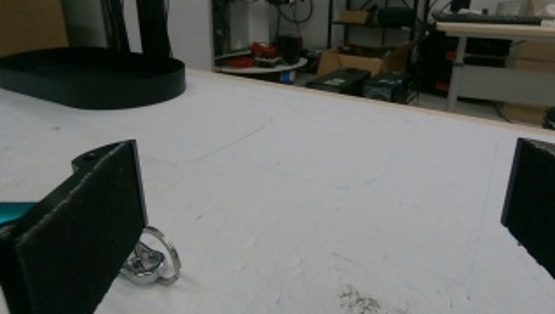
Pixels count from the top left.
How far from the camera would you say the clip at <150, 262> is in m? The depth is 0.191 m.
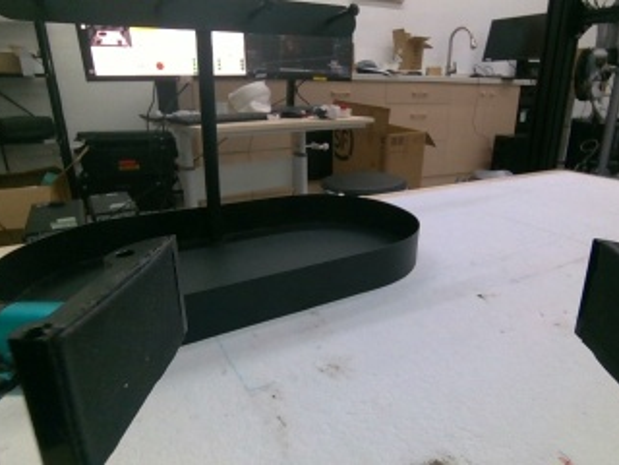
How far from the camera would you say point <277, 41> is in m? The depth is 1.853 m.
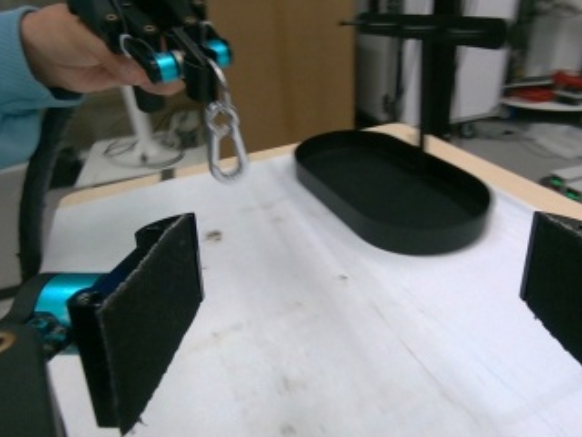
How far from the camera would you say the black oval tray at <390, 195> is in m? The depth is 0.473 m.
